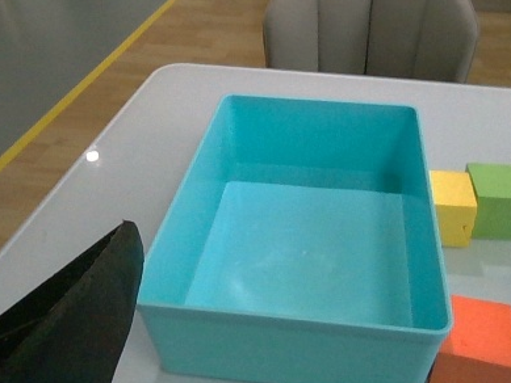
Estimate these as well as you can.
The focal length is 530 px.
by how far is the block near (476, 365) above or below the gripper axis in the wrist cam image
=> Down 28.5 cm.
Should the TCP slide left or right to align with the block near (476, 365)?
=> Right.
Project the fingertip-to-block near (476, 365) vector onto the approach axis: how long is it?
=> 17.9 cm.
